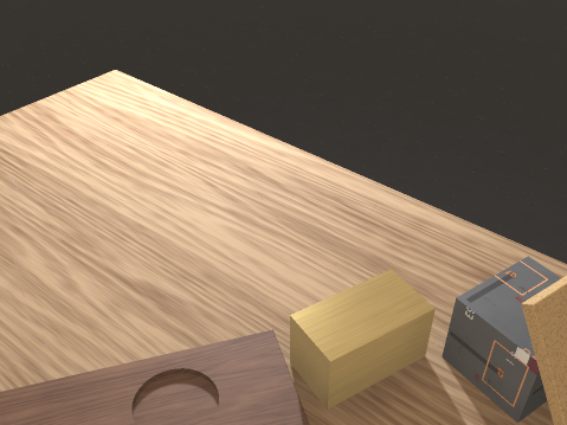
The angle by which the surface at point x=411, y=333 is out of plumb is 0°.
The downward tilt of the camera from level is 37°.
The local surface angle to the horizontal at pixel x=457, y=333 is 90°.
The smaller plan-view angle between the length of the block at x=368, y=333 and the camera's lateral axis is 31°.
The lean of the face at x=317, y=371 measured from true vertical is 0°.
